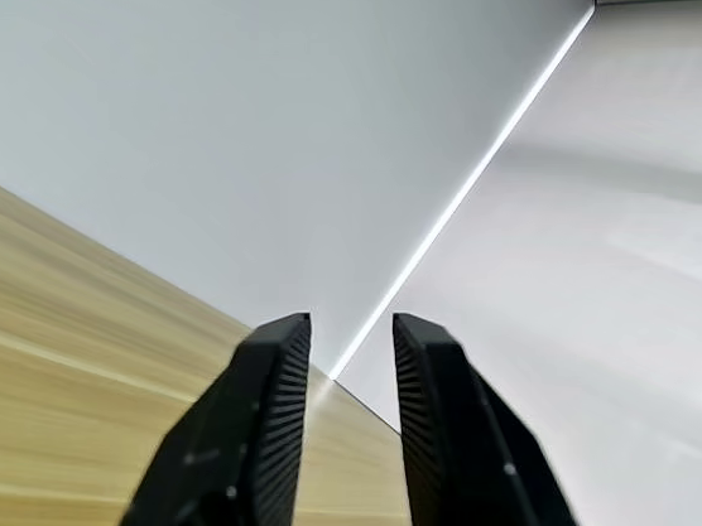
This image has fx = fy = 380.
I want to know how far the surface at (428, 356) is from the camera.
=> 6.9 cm
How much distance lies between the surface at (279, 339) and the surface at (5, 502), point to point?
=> 14.7 cm
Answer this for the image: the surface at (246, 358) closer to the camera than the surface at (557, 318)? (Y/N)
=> Y
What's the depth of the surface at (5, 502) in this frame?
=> 13.3 cm
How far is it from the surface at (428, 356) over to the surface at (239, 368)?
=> 3.4 cm
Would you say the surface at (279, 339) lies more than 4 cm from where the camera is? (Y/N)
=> Y
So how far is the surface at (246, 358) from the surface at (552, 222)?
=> 95.7 cm
